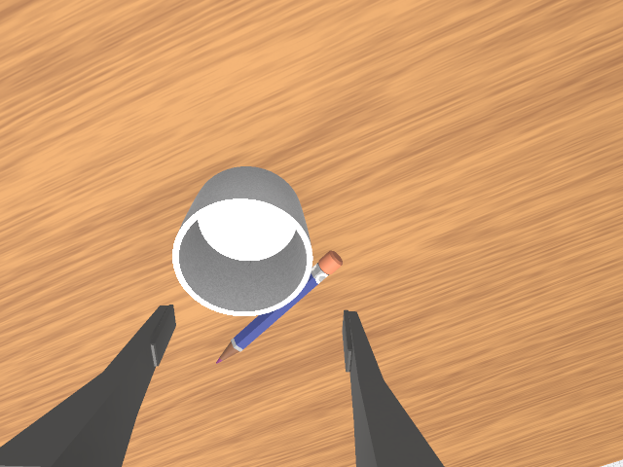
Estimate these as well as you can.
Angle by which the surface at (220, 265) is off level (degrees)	86
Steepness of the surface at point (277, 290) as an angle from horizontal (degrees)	88
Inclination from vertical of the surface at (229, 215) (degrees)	90
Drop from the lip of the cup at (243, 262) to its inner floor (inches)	1.4
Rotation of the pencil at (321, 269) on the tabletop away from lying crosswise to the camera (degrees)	45
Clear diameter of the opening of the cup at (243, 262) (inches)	1.8
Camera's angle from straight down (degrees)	29
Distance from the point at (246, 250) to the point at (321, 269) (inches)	1.4
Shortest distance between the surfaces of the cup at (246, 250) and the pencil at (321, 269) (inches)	0.5
